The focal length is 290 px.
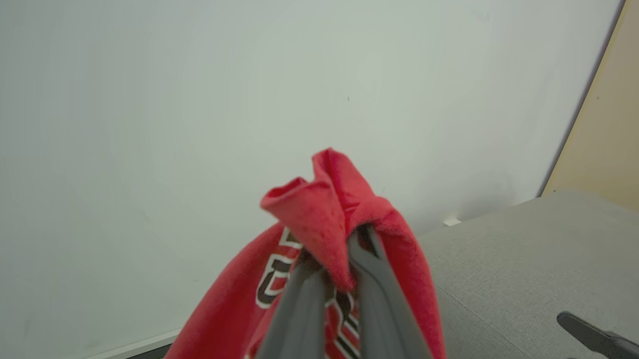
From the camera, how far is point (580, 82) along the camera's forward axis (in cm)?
117.9

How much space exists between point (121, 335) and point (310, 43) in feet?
2.228

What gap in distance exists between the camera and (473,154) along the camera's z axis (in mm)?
968

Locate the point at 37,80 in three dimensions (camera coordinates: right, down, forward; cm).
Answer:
(-37.3, -13.1, 38.6)

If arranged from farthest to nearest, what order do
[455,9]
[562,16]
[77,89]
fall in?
1. [562,16]
2. [455,9]
3. [77,89]

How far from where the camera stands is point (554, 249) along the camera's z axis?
621mm

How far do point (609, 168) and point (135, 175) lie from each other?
1501 millimetres

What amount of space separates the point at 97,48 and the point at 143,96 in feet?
0.266

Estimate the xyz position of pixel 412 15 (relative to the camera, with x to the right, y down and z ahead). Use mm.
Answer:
(213, -376, 656)

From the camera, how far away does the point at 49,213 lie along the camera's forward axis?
0.437 metres

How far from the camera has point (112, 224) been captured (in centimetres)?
48.8

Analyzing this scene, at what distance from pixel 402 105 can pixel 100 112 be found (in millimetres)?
620

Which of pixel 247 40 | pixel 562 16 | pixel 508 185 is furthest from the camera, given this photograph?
pixel 508 185

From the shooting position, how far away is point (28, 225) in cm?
42.7

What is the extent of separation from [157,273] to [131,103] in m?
0.316

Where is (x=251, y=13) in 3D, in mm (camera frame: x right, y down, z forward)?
(-113, -277, 495)

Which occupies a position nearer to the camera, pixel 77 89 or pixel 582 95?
pixel 77 89

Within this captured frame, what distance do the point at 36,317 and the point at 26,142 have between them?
30.0cm

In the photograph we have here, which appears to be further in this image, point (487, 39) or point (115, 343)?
point (487, 39)

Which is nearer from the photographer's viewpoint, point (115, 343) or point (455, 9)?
point (115, 343)

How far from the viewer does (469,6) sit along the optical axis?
0.732 m

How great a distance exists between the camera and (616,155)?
982mm

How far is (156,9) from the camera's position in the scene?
428 millimetres
